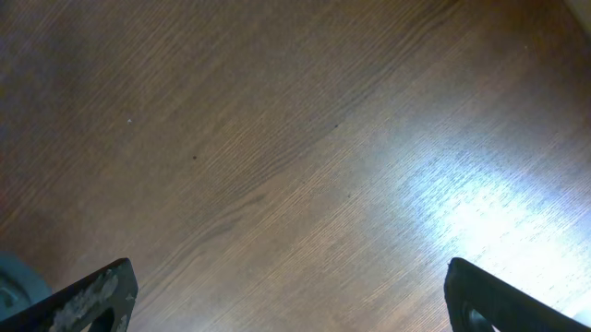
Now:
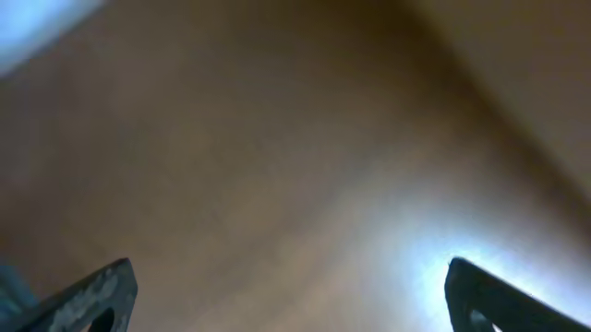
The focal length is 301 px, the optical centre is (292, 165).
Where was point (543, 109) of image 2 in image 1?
out of view
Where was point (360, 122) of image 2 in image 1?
[365, 32]
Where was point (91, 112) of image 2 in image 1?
[16, 34]
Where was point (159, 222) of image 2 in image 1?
[127, 169]
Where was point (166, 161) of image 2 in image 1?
[124, 96]
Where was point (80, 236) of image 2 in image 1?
[41, 188]
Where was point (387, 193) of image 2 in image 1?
[397, 123]
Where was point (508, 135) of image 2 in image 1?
[560, 41]
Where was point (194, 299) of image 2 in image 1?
[179, 248]
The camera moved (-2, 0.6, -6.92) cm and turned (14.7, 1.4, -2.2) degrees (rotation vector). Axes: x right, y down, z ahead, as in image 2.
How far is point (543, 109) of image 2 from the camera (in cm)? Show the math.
Match in image 1: out of view, so can't triangulate
Depth ~ 38.8 cm
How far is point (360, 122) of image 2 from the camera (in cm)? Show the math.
Match in image 1: (365, 32)
Lens distortion: small
Corrected for the turn = (365, 32) rotated by (-14.7, -1.4, 2.2) degrees = (355, 119)
Parallax in x = 355 - 360 = -5 px, too small to triangulate
Depth ~ 40.5 cm
